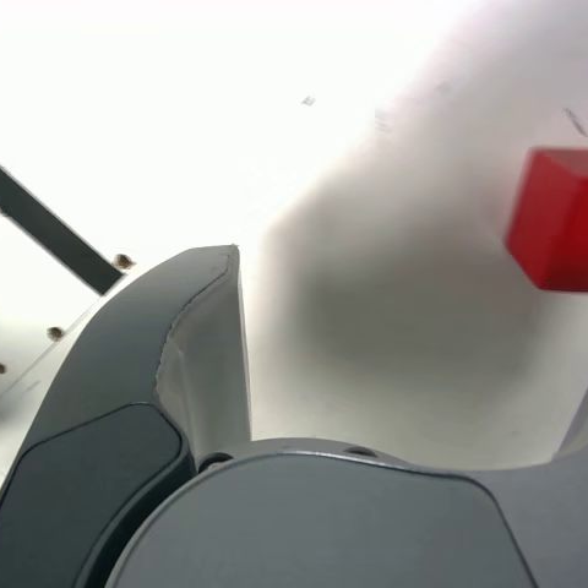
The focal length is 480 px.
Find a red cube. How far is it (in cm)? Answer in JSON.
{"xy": [576, 221], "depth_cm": 14.8}
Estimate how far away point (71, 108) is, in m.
0.198
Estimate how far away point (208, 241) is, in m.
0.218
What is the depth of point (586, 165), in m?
0.153
